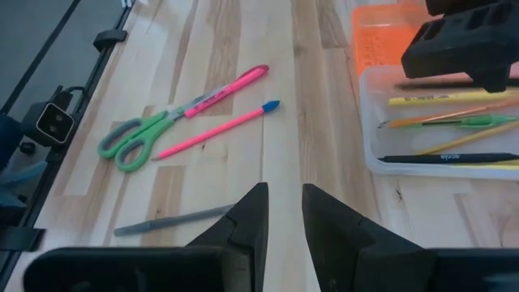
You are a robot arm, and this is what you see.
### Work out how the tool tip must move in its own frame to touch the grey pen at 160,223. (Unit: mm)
Left 123 mm, down 126 mm and forward 151 mm

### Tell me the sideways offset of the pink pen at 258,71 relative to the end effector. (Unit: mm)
Left 15 mm

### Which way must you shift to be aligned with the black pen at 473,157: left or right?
Right

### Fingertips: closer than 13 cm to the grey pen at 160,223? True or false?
False

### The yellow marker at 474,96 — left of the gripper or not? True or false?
False

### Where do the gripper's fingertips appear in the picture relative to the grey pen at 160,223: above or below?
Above

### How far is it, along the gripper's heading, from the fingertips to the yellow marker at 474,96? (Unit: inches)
8.6 in

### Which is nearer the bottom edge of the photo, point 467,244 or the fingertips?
Point 467,244

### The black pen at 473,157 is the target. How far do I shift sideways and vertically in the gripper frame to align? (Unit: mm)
Right 212 mm and down 50 mm

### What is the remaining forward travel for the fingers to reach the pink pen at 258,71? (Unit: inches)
11.9 in

